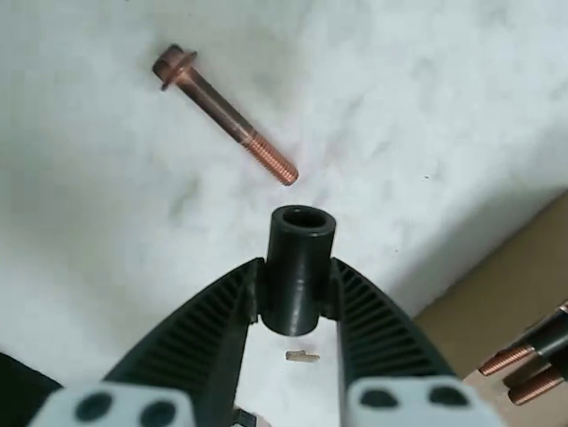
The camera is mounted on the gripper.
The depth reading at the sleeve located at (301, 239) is 4.7 inches.
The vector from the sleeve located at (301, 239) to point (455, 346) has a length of 4.4 inches.
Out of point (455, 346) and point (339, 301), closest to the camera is point (339, 301).
